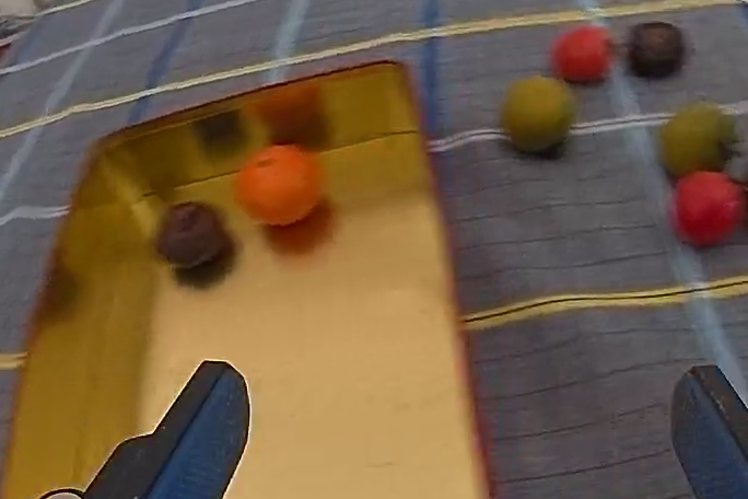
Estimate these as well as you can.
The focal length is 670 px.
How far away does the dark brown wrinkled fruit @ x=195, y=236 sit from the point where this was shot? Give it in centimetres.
30.5 cm

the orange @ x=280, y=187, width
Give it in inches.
1.7 in

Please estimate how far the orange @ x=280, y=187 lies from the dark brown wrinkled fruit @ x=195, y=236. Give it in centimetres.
4.9 cm

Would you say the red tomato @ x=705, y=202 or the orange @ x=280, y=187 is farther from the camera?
the orange

